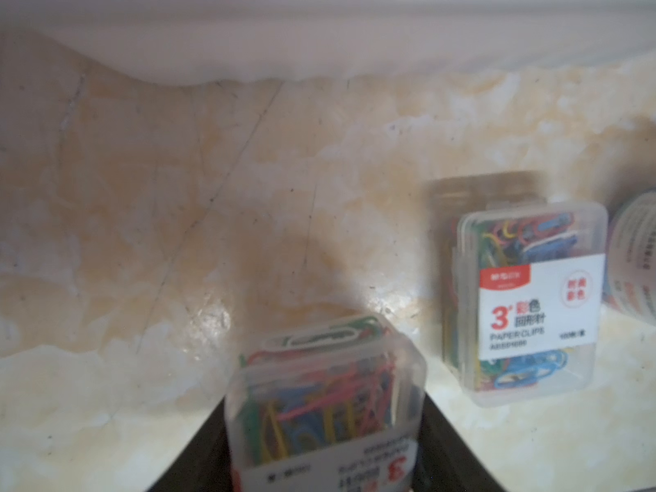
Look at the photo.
Q: Find the distance between pixel (88,379) and the camera. (in m) No need to be exact. Return JSON.
A: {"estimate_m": 0.11}
Q: Work out how far pixel (500,376) is from pixel (5,87). (in m) No need to be exact. Return JSON.
A: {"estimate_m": 0.19}
Q: Let me check the distance from pixel (362,154) to pixel (399,191). (in m) No need to be exact. Return JSON.
A: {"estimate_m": 0.02}
Q: Distance between pixel (190,335) and pixel (88,379) please
(in m) No need to be exact. Return JSON.
A: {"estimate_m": 0.04}
